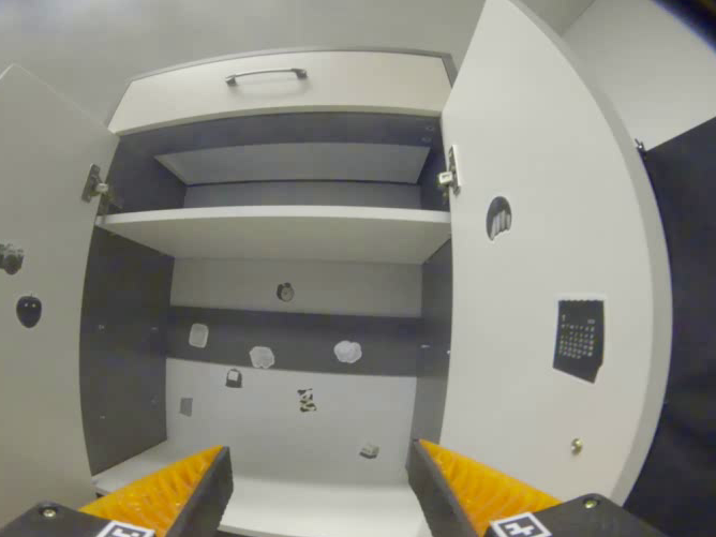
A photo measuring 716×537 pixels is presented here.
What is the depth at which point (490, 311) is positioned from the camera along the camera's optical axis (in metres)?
0.262

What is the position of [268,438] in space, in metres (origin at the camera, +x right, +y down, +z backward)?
(-0.168, 0.373, -0.571)

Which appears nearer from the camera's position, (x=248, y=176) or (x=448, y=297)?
(x=448, y=297)

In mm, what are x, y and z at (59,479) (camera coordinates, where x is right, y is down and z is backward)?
(-426, 335, -256)

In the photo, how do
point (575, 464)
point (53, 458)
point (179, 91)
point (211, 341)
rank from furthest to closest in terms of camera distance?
1. point (211, 341)
2. point (179, 91)
3. point (53, 458)
4. point (575, 464)

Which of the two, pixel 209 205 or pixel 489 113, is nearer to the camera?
pixel 489 113

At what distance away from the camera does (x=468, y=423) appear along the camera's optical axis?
0.260 m

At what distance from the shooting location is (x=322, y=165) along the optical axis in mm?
634

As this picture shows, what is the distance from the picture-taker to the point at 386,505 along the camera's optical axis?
406mm

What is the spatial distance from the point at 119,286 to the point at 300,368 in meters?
0.374

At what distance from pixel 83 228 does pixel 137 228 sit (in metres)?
0.092

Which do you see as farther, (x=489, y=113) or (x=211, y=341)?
(x=211, y=341)

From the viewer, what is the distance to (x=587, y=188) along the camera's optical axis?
13.7 centimetres

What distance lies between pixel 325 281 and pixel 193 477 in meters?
0.561

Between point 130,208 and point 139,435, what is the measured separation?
49.0cm

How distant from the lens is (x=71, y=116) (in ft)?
1.069

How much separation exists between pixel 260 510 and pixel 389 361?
0.375 metres

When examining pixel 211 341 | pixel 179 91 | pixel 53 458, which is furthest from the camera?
pixel 211 341

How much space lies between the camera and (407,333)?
2.064ft

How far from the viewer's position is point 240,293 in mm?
640

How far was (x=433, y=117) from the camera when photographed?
44.9 cm

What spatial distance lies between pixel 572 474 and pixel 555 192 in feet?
0.540

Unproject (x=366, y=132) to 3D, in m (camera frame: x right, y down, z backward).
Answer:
(0.018, -0.244, -0.504)
